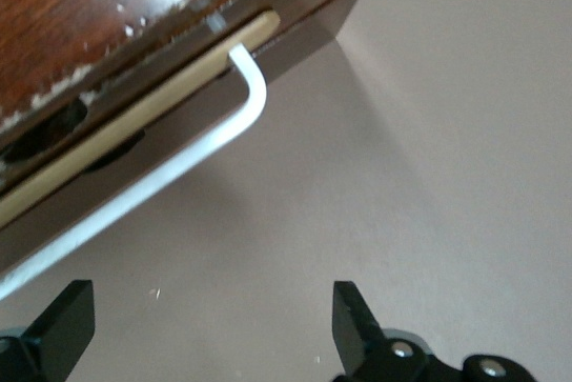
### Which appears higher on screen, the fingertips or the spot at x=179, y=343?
The fingertips.

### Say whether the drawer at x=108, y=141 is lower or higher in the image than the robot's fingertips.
Higher.

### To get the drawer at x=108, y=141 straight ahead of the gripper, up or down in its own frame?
Up.

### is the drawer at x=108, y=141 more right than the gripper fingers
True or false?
False.

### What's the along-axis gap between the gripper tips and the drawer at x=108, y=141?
1.7 cm.

